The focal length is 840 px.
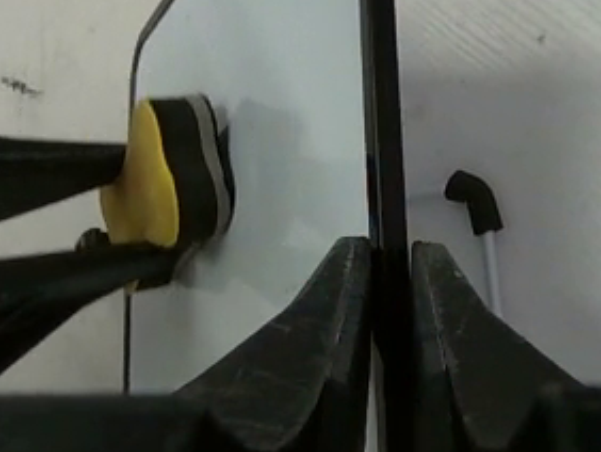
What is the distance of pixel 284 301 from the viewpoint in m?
0.189

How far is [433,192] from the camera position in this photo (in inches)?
11.83

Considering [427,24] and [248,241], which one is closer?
[248,241]

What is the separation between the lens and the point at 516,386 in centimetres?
8.1

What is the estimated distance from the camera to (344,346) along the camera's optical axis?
0.095 meters

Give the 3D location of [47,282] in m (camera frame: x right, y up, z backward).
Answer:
(-0.063, -0.014, -0.220)

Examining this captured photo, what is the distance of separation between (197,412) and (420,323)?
0.067 m

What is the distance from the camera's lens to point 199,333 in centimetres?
24.8

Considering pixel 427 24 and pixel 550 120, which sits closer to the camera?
pixel 550 120

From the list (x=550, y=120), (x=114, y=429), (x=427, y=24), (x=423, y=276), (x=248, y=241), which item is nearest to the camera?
(x=114, y=429)

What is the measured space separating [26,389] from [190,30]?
0.663 feet

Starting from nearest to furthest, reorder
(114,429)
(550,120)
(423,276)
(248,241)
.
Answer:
1. (114,429)
2. (423,276)
3. (248,241)
4. (550,120)

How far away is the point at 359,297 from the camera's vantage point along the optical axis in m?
0.114

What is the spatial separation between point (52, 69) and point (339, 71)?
27.1cm

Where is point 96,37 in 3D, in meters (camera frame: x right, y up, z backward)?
(-0.092, 0.086, -0.387)

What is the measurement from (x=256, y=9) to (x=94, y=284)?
85 millimetres

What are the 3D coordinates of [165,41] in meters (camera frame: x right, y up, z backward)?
(-0.045, 0.062, -0.281)

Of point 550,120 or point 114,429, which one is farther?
point 550,120

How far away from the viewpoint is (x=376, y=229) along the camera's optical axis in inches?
5.74

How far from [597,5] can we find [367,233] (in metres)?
0.174

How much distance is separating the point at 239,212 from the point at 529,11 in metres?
0.141

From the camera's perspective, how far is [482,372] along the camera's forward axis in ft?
0.280

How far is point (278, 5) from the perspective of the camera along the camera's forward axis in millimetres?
191
